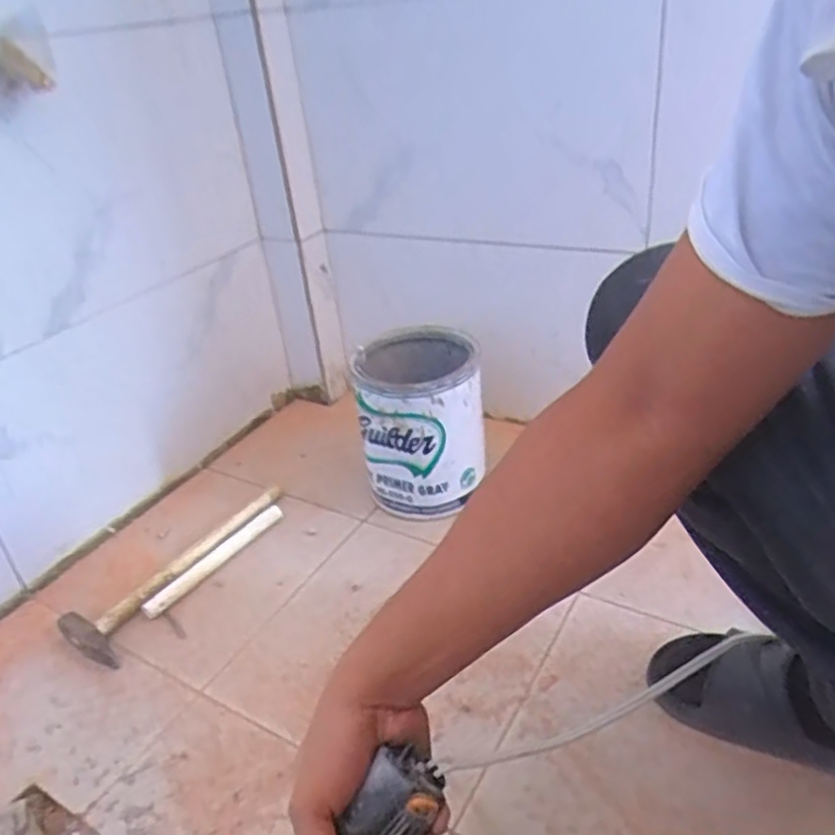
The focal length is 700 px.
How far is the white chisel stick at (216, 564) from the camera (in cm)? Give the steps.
Opposite edges: (144, 615), (280, 508)
True size ≈ 22.0 cm
Size in the image = √((280 - 144)² + (615 - 508)²) = 173 px
Distance from the camera = focal length × true size / size in the image = 700 × 22.0 / 173 = 89.0 cm
